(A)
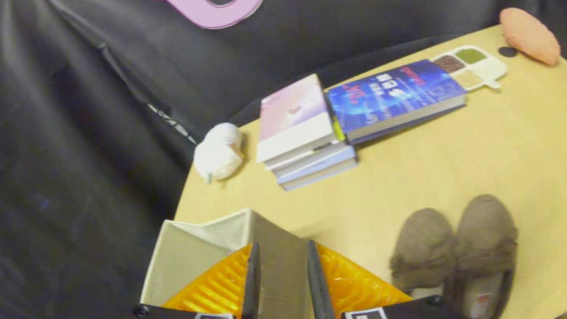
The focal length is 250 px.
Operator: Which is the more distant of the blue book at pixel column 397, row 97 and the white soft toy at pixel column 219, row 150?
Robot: white soft toy
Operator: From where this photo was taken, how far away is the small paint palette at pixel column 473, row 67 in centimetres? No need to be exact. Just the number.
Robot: 43
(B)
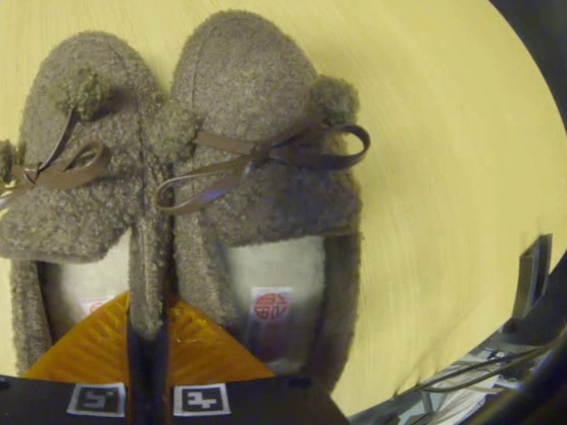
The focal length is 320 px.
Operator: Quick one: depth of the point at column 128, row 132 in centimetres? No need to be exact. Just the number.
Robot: 11
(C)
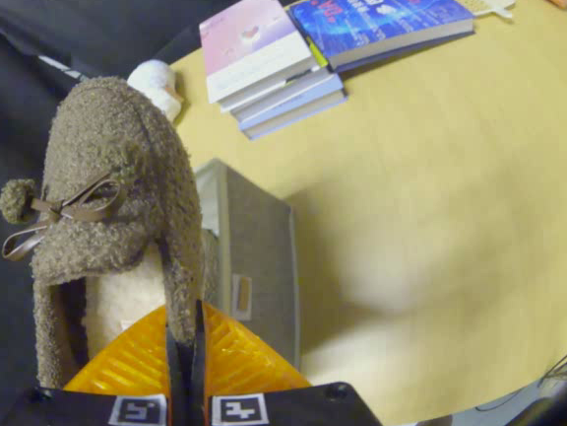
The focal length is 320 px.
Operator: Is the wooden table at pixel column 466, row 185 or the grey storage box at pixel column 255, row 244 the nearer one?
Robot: grey storage box
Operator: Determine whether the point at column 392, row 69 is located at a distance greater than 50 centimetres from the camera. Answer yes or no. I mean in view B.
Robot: No.
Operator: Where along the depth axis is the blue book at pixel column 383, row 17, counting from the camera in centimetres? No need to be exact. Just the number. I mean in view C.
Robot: 38
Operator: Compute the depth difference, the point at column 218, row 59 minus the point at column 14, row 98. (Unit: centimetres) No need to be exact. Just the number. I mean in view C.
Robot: -10
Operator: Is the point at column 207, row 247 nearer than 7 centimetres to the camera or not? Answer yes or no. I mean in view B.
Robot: No.
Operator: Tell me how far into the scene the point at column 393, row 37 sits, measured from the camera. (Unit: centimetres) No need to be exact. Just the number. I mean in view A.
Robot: 65
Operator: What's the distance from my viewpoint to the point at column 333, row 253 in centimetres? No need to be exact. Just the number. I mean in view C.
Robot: 38
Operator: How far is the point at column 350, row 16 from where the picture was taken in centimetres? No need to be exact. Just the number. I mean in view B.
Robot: 22
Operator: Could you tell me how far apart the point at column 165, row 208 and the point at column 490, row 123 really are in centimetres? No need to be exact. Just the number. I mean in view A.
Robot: 95
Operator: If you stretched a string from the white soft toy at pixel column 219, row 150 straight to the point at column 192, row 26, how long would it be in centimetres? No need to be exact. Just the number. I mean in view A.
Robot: 46
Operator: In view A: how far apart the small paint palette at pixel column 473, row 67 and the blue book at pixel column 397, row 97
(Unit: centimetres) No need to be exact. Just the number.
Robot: 24
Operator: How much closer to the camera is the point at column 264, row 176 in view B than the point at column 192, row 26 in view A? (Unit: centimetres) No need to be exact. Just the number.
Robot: 54
